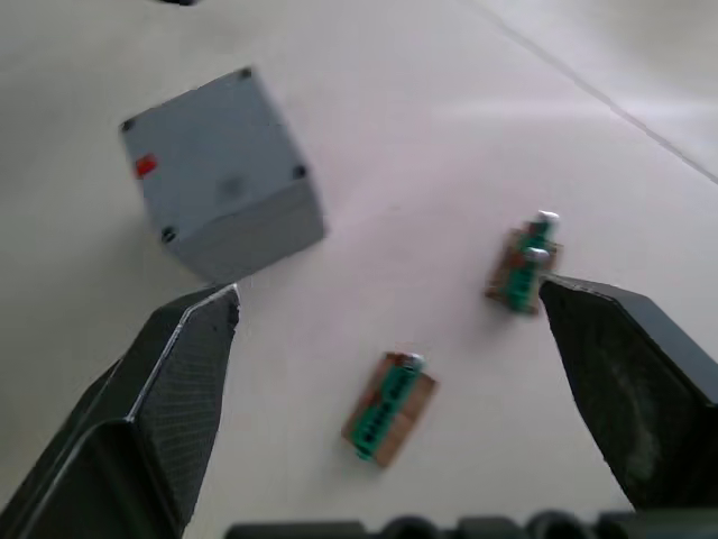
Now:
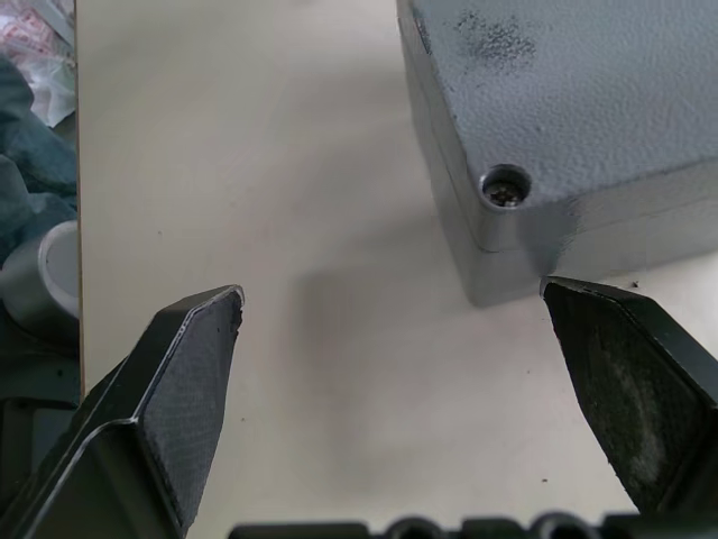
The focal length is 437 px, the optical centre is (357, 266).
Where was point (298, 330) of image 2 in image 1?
[92, 341]
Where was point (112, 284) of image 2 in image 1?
out of view
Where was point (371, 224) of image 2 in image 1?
[119, 276]
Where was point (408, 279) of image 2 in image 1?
[142, 296]
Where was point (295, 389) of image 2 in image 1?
[96, 368]
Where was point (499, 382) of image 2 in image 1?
hidden
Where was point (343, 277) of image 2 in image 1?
[110, 307]
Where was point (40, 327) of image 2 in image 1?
out of view
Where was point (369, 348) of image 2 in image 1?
[129, 335]
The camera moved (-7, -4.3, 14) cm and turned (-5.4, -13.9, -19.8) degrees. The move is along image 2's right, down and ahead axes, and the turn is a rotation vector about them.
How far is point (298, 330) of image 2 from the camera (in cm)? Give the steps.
Same point in image 1: (92, 341)
Lens distortion: small
Corrected for the turn = (92, 341) rotated by (5.4, 13.9, 19.8) degrees = (218, 227)
Shift in y = 227 − 330 = -103 px
Pixels from centre = 227 − 266 = -39 px
Depth = (focal length × move down − pixels from centre × move ahead) ÷ shift = (437 × (-4.3) − (-39) × 14) ÷ (-103) = (-1879.1 − (-546)) ÷ (-103) = -1333.1 ÷ (-103) = 12.9 cm
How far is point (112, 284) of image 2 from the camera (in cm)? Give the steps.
Same point in image 1: out of view, so can't triangulate
Depth by eye ≈ 15.0 cm
